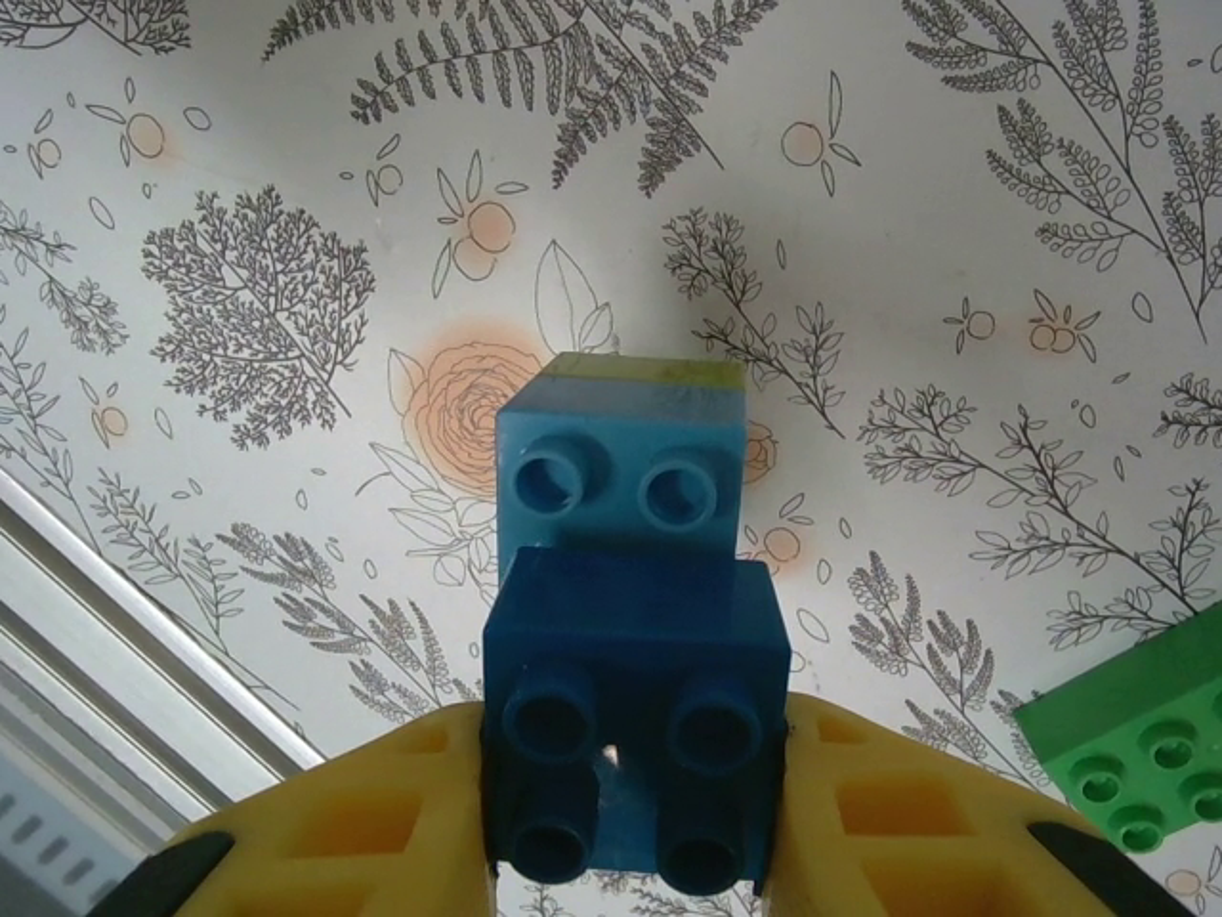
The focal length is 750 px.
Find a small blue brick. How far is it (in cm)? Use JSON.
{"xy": [638, 669], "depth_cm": 7.5}
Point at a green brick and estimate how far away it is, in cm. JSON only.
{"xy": [1127, 736], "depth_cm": 15.9}
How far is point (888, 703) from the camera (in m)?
0.186
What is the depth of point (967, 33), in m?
0.138
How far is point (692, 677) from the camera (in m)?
0.074
